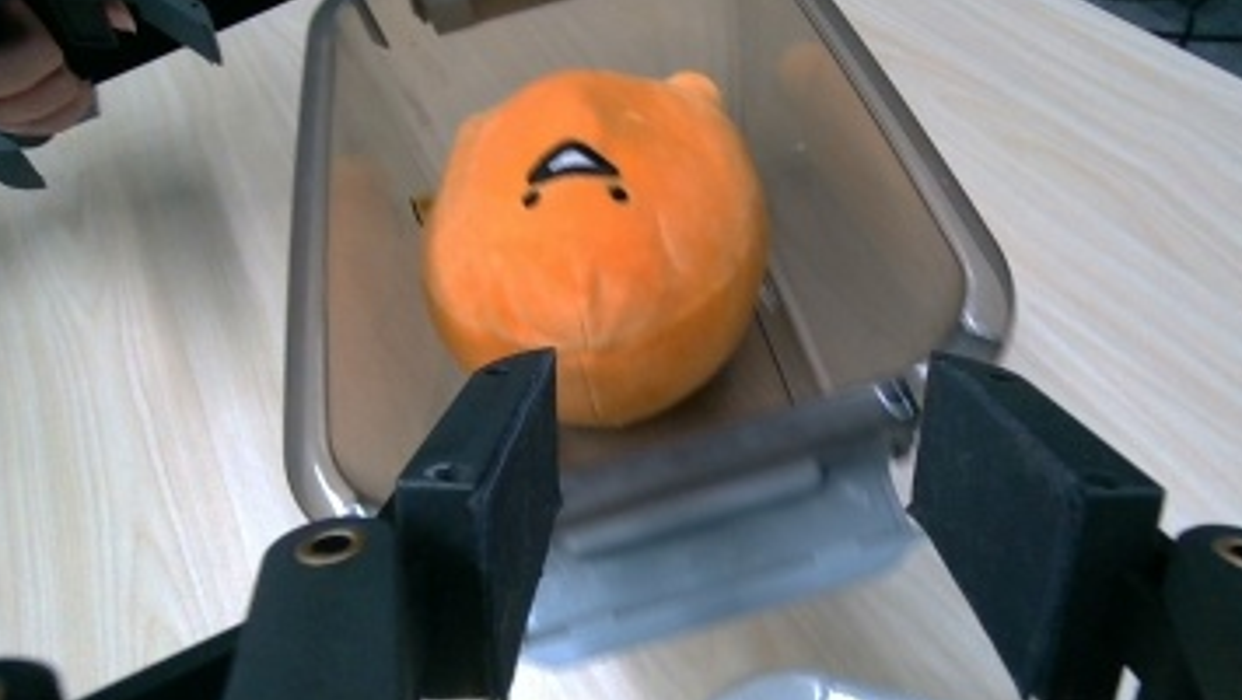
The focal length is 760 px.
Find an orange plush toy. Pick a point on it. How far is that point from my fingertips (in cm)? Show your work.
Where the fingertips would meet: pixel (724, 394), depth ≈ 11.2 cm
Orange plush toy: pixel (596, 243), depth ≈ 21.8 cm
Forward = object depth - fingertip depth = 21.8 - 11.2 = 10.6 cm
Right of the fingertips ≈ -2.8 cm
Down from the fingertips ≈ -3.7 cm
Distance = sqrt(forward^2 + right^2 + down^2) = sqrt(10.6^2 + (-2.8)^2 + (-3.7)^2) = 11.6 cm
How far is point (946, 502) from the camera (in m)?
0.095
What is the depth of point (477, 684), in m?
0.073
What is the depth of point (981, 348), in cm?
15.5
